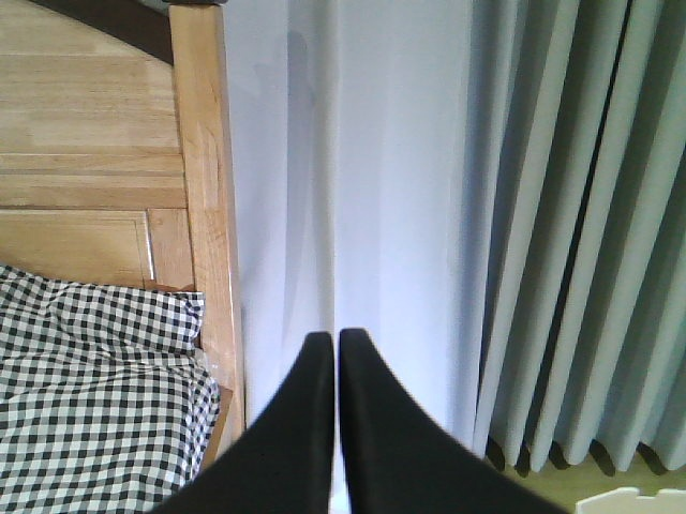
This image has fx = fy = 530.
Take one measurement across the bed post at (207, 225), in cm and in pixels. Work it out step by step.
Physical size ≈ 7.0 cm
Edges: (190, 227), (235, 224)
Size in pixels = √((235 − 190)² + (227 − 224)²) = 45 px
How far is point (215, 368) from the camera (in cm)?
91.2
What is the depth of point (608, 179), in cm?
99.9
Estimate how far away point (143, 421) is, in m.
0.684
